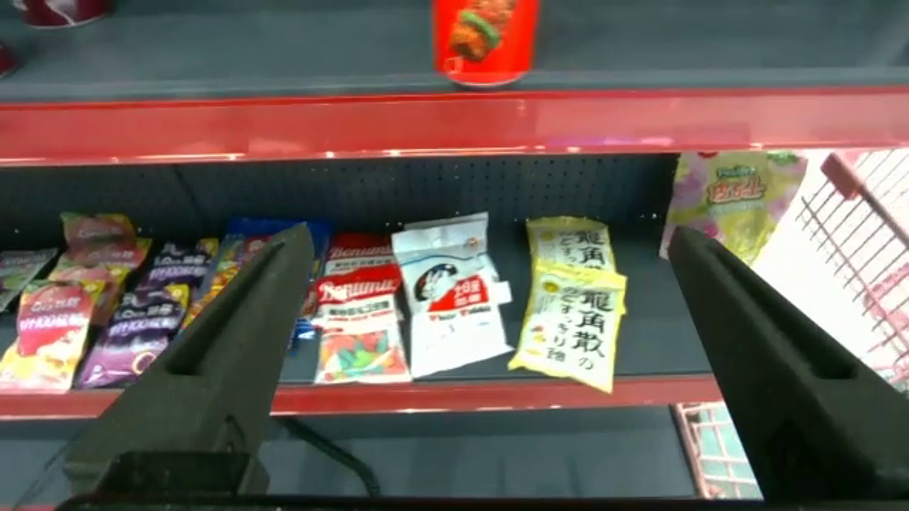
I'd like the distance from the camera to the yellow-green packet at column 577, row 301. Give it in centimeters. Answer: around 67.1 cm
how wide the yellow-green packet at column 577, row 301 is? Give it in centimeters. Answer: around 12.5 cm
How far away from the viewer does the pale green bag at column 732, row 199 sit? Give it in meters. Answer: around 0.669 m
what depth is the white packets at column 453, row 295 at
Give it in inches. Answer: around 26.0 in
